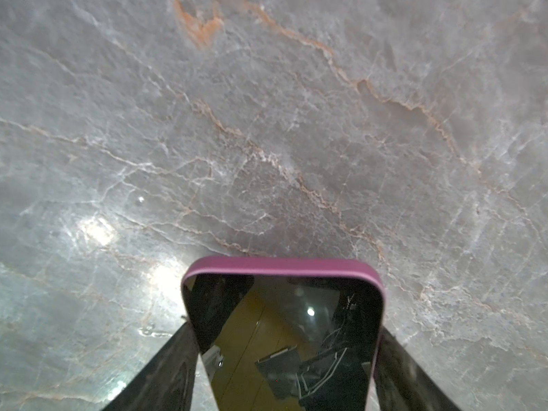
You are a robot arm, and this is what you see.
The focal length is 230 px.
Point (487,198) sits 0.12 m from the camera.
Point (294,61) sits 0.09 m from the camera.
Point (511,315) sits 0.15 m from the camera.
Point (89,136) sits 0.09 m from the camera.
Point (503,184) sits 0.12 m from the camera.
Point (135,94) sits 0.09 m from the camera.
